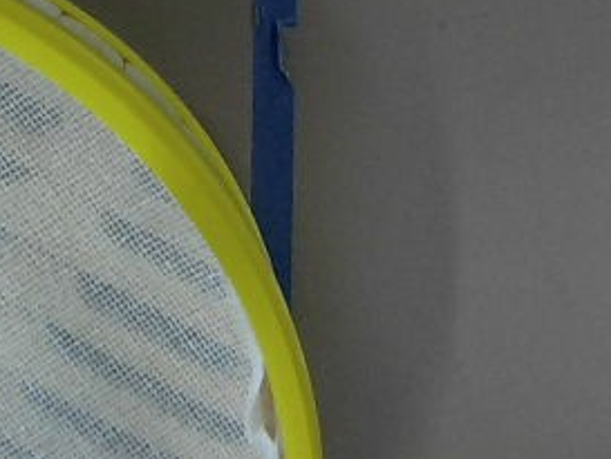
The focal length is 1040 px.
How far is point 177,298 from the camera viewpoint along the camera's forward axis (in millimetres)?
221

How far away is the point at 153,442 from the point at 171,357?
0.065 feet

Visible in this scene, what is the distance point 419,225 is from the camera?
25.3cm

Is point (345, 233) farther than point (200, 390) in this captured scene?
Yes

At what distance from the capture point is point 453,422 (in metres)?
0.268

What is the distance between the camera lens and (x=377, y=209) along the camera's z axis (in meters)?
0.251

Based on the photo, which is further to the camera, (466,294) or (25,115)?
(466,294)

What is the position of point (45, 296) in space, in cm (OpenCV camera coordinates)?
(-5.5, 1.4, 21.8)

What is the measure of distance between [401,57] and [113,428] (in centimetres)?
10.6

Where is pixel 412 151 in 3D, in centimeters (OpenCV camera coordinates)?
(2.5, -1.9, 24.8)

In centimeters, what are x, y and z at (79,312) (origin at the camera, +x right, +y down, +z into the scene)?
(-4.8, 1.8, 22.0)

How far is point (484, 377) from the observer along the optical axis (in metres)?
0.266

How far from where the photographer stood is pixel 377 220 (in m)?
0.251

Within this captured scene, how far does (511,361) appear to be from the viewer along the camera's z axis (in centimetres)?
26.6

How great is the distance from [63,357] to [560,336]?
12.1cm

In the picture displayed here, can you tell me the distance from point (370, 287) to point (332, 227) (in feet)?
0.059

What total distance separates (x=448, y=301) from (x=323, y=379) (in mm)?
36

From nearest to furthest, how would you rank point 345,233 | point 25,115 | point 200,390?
point 25,115 < point 200,390 < point 345,233

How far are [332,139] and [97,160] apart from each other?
6.0 centimetres

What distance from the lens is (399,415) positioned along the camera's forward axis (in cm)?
26.6

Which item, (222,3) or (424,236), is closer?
(222,3)

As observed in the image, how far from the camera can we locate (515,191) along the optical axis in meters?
0.254

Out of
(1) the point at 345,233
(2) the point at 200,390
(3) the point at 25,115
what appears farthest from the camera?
(1) the point at 345,233
